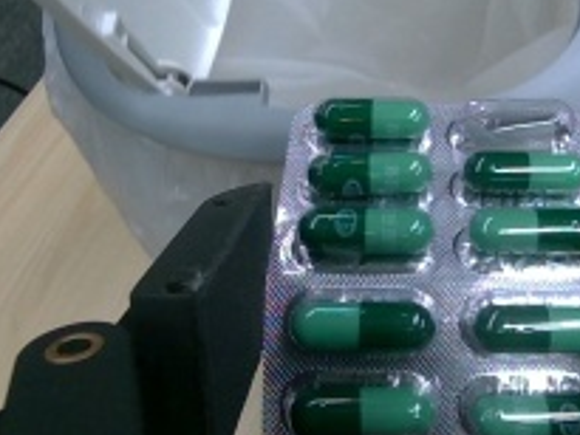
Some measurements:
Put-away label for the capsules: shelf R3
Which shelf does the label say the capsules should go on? The label says the capsules should go on shelf R3.
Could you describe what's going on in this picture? A silvery blister pack of two-tone green capsules is in the foreground, with one of its visible pockets looking empty. A black gripper part is beside it on the left. Behind them is a rounded bin-like container with a pale plastic liner, and a light wood-look surface shows on the left.
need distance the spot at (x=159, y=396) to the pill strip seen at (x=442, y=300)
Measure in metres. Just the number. 0.038
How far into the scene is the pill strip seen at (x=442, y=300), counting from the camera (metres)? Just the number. 0.083
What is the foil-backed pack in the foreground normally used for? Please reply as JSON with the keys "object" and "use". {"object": "blister pack", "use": "holding and protecting individual doses of capsules or tablets until they are taken"}
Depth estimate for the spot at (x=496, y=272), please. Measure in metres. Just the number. 0.084
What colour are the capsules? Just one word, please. Green
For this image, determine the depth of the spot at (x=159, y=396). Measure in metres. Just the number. 0.073
